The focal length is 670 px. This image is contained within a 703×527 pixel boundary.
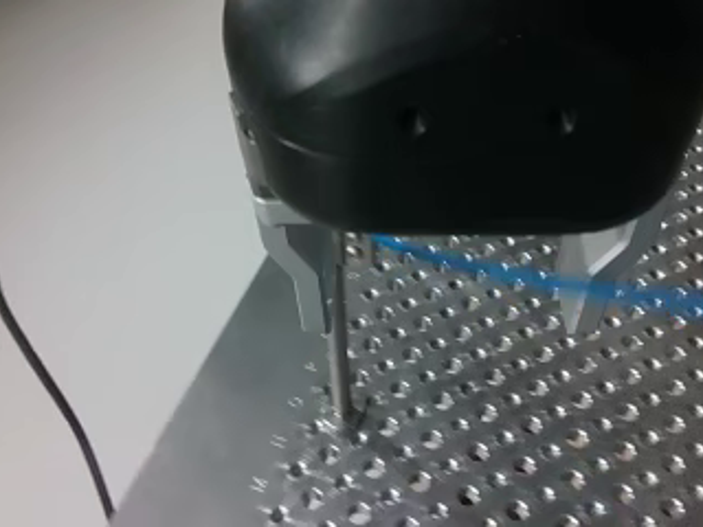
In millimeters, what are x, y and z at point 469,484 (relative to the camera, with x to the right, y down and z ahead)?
(48, 91, 271)

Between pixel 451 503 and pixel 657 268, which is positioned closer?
pixel 451 503

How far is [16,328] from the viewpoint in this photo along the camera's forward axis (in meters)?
0.301

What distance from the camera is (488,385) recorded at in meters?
0.301

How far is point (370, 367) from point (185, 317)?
0.115 meters

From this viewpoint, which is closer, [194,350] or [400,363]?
[400,363]

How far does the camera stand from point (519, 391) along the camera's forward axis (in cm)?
29.9

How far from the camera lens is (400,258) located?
360 millimetres

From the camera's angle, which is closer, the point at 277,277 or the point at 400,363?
the point at 400,363

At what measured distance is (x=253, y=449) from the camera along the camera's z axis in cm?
28.5

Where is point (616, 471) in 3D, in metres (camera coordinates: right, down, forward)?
(0.111, 0.087, 0.272)

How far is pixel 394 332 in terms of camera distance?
0.326m

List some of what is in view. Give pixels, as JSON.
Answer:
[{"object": "thin post", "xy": [335, 330]}]

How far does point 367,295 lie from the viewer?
34.4cm

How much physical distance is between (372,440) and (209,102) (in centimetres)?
31.9

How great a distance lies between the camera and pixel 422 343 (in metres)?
0.319

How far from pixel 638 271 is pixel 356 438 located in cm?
17.7

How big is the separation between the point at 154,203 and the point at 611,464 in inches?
12.17
